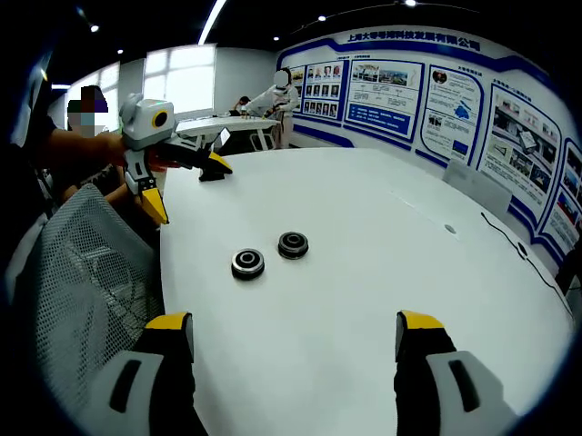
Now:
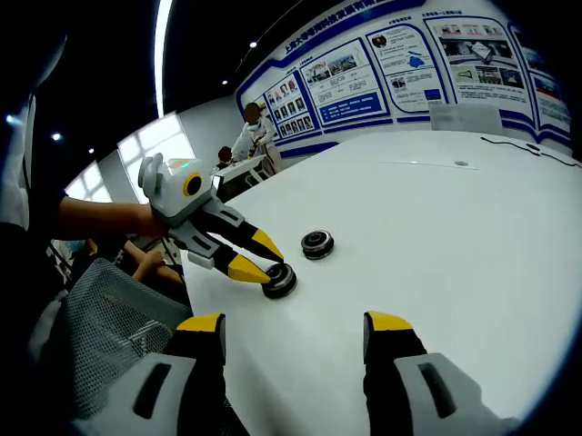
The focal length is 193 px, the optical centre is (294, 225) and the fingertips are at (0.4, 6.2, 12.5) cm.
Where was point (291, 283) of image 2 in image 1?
[258, 272]
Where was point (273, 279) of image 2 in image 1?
[244, 262]
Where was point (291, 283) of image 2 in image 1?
[258, 272]
